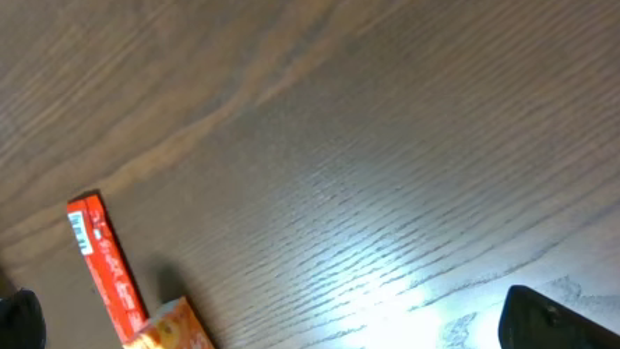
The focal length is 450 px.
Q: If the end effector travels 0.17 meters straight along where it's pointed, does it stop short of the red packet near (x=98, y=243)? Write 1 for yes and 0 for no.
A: 1
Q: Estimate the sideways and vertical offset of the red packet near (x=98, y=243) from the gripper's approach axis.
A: left by 0.125 meters; down by 0.123 meters
